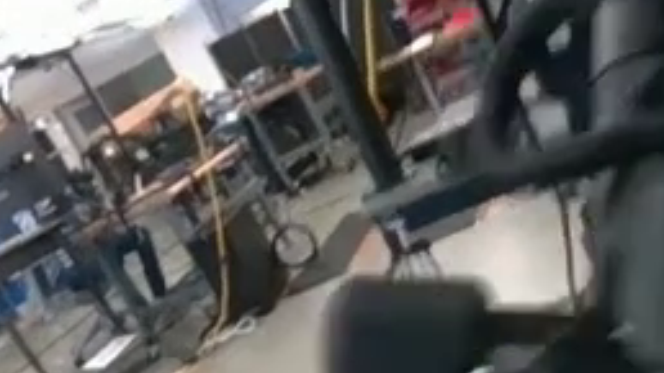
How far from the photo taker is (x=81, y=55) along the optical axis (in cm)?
573.0

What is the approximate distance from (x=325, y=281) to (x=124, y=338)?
1317 mm

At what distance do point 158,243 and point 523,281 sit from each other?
2.91 metres

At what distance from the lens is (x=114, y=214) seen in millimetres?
5107

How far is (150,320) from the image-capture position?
17.033ft

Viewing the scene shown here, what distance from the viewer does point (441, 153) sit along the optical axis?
4.043 feet

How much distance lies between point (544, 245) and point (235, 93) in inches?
118.29

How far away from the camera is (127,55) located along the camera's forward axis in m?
5.81

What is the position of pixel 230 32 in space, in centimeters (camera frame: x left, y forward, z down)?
(64.3, 591.6, -101.8)

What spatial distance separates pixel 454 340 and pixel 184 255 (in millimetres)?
5470

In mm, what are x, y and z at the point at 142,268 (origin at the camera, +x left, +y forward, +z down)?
(1129, 5359, 519)

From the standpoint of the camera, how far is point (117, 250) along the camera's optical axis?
521.0 centimetres

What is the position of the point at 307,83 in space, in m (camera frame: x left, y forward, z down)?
(0.140, 6.048, -0.707)

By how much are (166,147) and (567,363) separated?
5.48 m

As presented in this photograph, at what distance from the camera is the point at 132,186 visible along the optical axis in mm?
5369

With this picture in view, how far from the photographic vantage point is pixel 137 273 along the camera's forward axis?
17.583ft

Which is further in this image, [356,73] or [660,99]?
[356,73]

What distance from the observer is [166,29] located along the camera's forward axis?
19.234 ft

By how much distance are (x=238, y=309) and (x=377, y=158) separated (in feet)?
12.76
